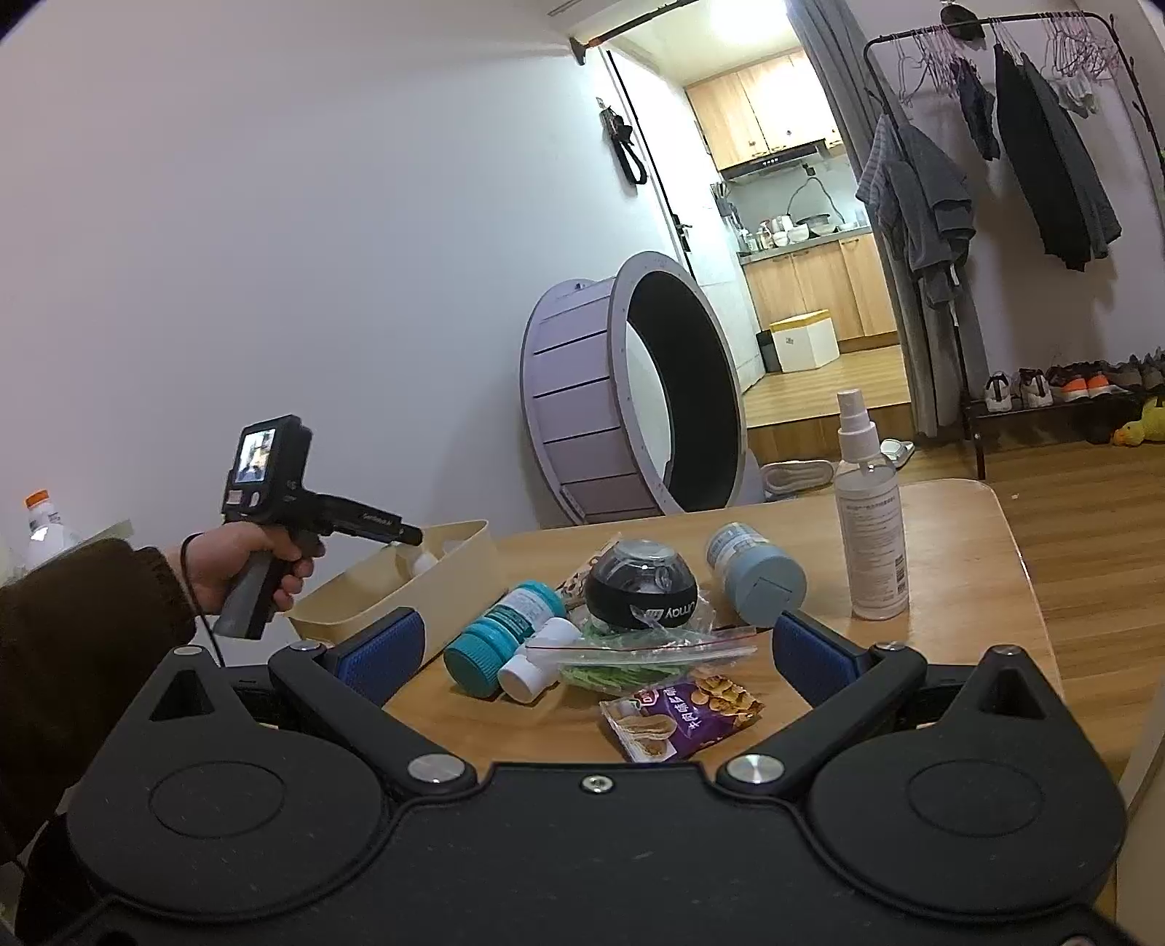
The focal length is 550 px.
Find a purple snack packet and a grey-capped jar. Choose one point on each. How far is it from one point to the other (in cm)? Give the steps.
Purple snack packet: pixel (681, 717), depth ≈ 25.6 cm
Grey-capped jar: pixel (758, 575), depth ≈ 31.8 cm
Gap in the image plane ≈ 8.3 cm
Depth gap = 31.8 - 25.6 = 6.2 cm
Straight-line distance = √(gap in the image plane² + depth gap²) = √(8.3² + 6.2²) = 10.4 cm
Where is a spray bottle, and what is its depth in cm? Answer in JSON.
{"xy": [867, 510], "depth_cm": 27.4}
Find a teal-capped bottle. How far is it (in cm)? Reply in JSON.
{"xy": [503, 634], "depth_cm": 35.5}
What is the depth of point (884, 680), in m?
0.079
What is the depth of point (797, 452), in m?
2.148
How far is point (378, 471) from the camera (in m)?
1.103
